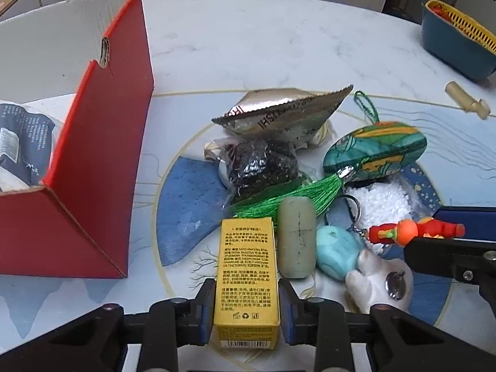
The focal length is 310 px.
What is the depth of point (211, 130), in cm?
26.1
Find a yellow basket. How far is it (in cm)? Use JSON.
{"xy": [465, 23], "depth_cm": 39.2}
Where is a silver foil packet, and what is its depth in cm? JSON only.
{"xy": [289, 114], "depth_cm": 19.9}
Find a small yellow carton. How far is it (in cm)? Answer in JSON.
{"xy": [246, 318], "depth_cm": 13.8}
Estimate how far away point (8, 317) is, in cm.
16.4
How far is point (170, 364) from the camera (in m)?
0.064
